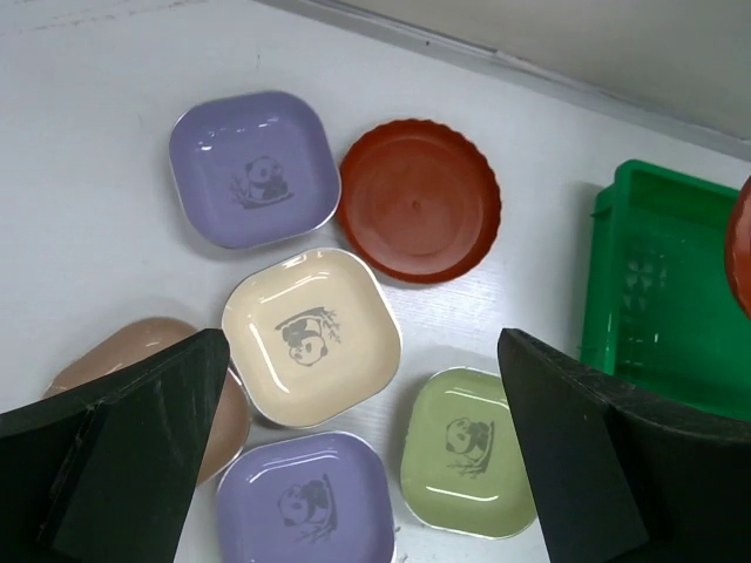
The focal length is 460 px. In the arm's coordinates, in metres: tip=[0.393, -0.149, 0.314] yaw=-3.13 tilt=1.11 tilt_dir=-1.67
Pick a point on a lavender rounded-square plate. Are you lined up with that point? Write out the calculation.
Lavender rounded-square plate: at (254, 167)
Going straight down, the gripper lands at: (309, 368)
Offset right in the image ≈ -0.058 m
Offset up in the image ≈ 0.194 m
Image right, in the arm's axes = (cos(yaw), sin(yaw)) = (cos(-3.13), sin(-3.13)) = (-1.000, -0.012)
Image up, in the arm's axes = (-sin(yaw), cos(yaw)) = (0.012, -1.000)
Move = offset right * image right + offset up * image up = -0.058 * (-1.000, -0.012) + 0.194 * (0.012, -1.000) = (0.060, -0.193) m
Target = tip + move = (0.393, -0.149) + (0.060, -0.193) = (0.453, -0.342) m
Length of the move = sqrt(0.060^2 + (-0.193)^2) = 0.202 m
Lined up (within 0.02 m)? 0.202 >= 0.02, so no
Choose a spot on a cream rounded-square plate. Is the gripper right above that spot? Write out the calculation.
Cream rounded-square plate: at (309, 325)
Going straight down, the gripper lands at: (309, 368)
Offset right in the image ≈ -0.001 m
Offset up in the image ≈ 0.040 m
Image right, in the arm's axes = (cos(yaw), sin(yaw)) = (cos(-3.13), sin(-3.13)) = (-1.000, -0.012)
Image up, in the arm's axes = (-sin(yaw), cos(yaw)) = (0.012, -1.000)
Move = offset right * image right + offset up * image up = -0.001 * (-1.000, -0.012) + 0.040 * (0.012, -1.000) = (0.001, -0.040) m
Target = tip + move = (0.393, -0.149) + (0.001, -0.040) = (0.394, -0.189) m
Length of the move = sqrt(0.001^2 + (-0.040)^2) = 0.040 m
Lined up (within 0.02 m)? 0.040 >= 0.02, so no
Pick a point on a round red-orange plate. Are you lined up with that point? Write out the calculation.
Round red-orange plate: at (420, 192)
Going straight down, the gripper lands at: (309, 368)
Offset right in the image ≈ 0.111 m
Offset up in the image ≈ 0.179 m
Image right, in the arm's axes = (cos(yaw), sin(yaw)) = (cos(-3.13), sin(-3.13)) = (-1.000, -0.012)
Image up, in the arm's axes = (-sin(yaw), cos(yaw)) = (0.012, -1.000)
Move = offset right * image right + offset up * image up = 0.111 * (-1.000, -0.012) + 0.179 * (0.012, -1.000) = (-0.109, -0.180) m
Target = tip + move = (0.393, -0.149) + (-0.109, -0.180) = (0.284, -0.329) m
Length of the move = sqrt((-0.109)^2 + (-0.180)^2) = 0.210 m
Lined up (within 0.02 m)? 0.210 >= 0.02, so no
